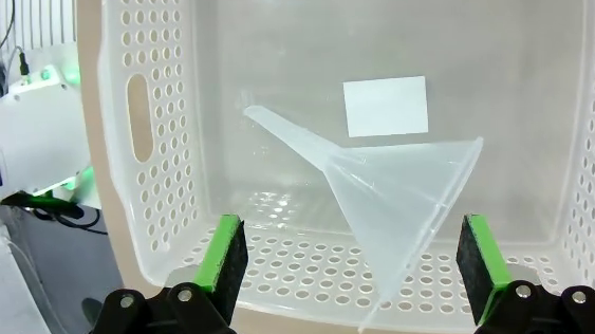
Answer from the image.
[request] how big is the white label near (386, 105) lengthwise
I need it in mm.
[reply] 51
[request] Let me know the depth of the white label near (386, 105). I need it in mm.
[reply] 236
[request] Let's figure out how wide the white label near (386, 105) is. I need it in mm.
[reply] 35
